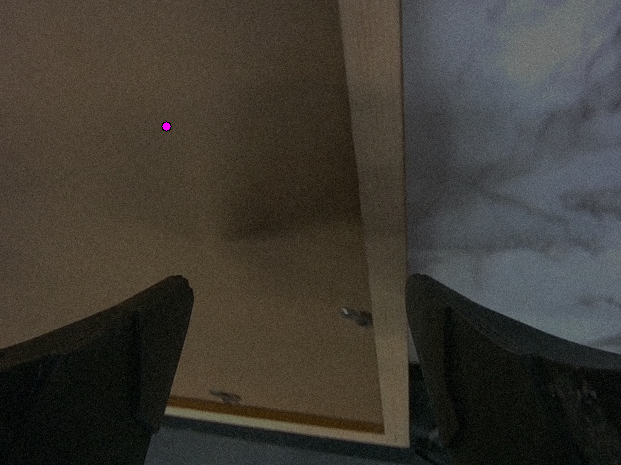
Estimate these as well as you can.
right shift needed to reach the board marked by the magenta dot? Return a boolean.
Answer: false
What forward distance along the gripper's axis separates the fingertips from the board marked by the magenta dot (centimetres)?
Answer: 4.3 cm
